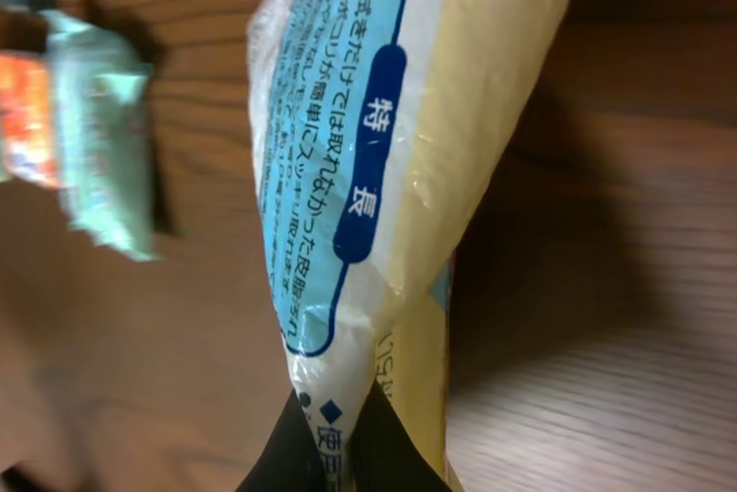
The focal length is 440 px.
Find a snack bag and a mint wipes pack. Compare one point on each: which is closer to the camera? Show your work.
Snack bag: at (18, 70), depth ≈ 24.7 cm
Mint wipes pack: at (100, 73), depth ≈ 20.8 cm
Depths: 20.8 < 24.7
Closer to the camera: mint wipes pack
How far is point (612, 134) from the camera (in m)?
0.133
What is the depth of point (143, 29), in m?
0.225
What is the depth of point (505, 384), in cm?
17.4
